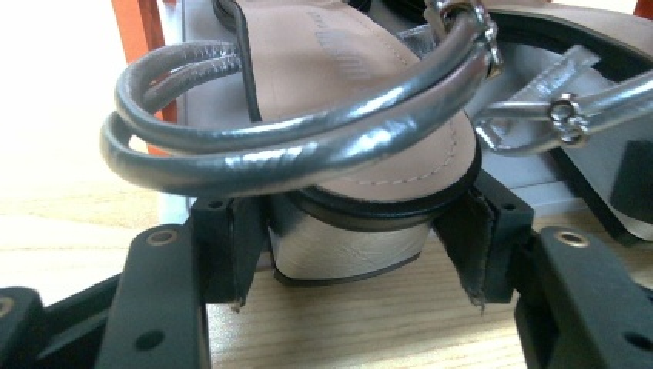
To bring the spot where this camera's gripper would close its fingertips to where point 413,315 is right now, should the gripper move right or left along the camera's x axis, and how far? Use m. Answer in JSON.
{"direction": "right", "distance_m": 0.026}

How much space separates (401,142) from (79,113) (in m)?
0.146

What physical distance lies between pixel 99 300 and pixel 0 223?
0.082 meters

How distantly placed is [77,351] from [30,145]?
10.9 cm

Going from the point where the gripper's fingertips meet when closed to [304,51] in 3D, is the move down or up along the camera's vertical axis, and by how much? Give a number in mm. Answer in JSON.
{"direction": "up", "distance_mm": 32}

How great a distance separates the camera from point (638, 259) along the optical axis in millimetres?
141

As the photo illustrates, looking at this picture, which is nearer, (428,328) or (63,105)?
(428,328)

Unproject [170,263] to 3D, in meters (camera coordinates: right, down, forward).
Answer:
(-0.030, 0.015, 0.064)

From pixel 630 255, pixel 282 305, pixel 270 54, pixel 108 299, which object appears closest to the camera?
pixel 108 299

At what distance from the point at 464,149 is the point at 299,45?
0.053 m

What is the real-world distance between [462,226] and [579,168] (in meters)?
0.080

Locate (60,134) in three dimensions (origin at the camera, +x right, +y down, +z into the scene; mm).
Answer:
(-108, -20, 135)

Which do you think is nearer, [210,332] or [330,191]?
[330,191]

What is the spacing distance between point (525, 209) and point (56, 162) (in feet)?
0.523

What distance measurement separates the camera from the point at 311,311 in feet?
0.372

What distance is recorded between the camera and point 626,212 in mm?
114

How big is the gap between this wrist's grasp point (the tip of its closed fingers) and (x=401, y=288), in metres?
0.050

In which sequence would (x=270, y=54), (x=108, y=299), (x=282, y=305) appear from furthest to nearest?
(x=282, y=305), (x=270, y=54), (x=108, y=299)

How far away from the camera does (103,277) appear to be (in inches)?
4.33

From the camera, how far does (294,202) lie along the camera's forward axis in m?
0.073

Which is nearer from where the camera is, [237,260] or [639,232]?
[237,260]

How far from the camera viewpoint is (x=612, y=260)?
2.47 inches

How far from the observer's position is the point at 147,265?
6.4 cm

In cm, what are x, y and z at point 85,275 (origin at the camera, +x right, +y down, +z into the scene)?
(-8.0, 3.0, 10.9)

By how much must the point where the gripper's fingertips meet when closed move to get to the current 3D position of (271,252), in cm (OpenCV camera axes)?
(-2.2, 2.7, 0.1)

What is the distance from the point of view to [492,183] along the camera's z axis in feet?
0.278

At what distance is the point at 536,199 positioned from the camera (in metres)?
0.135
